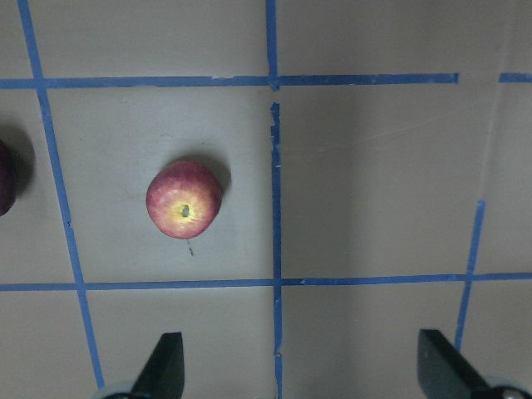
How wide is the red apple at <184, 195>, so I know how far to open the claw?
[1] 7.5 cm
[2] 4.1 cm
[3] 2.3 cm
1
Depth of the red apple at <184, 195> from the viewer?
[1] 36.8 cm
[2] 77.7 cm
1
